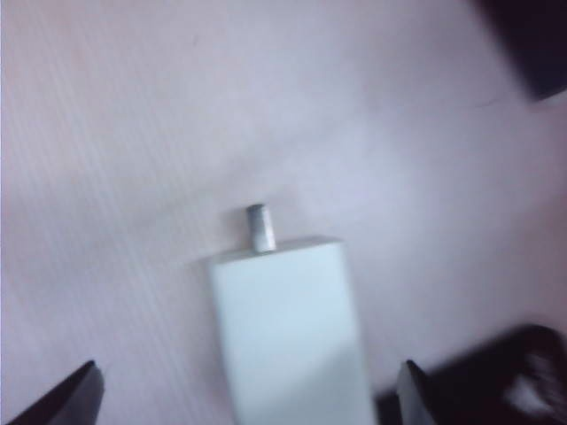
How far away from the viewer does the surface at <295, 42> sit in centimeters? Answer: 16.6cm
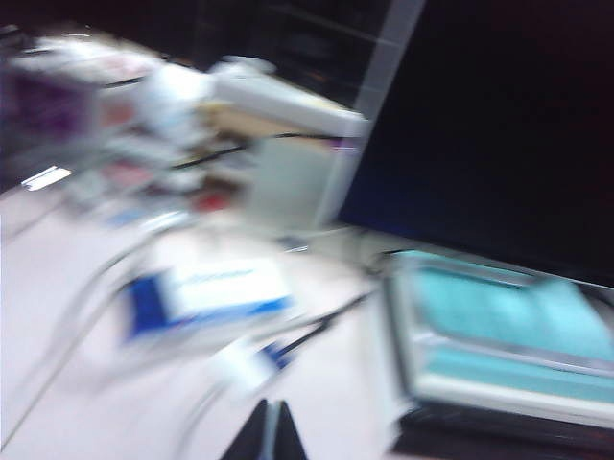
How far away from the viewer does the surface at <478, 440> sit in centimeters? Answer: 44.5cm
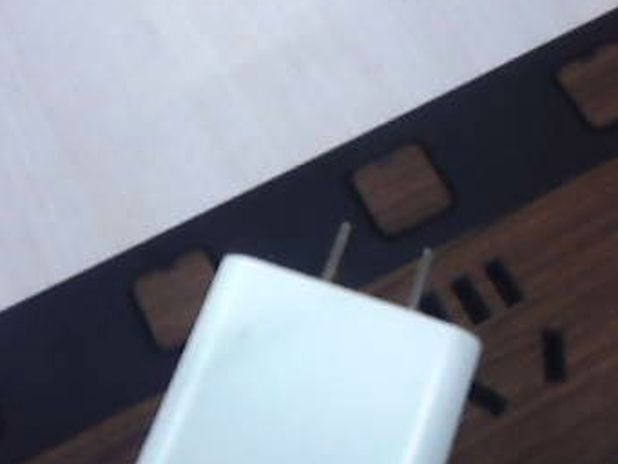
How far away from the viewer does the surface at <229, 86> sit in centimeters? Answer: 19.0cm
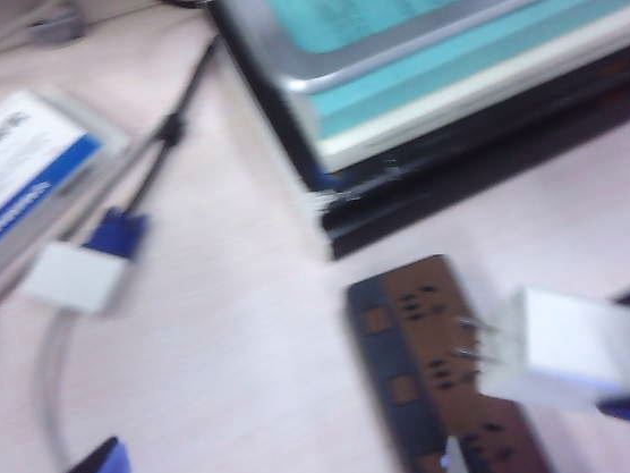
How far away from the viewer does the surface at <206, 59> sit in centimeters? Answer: 43.6cm
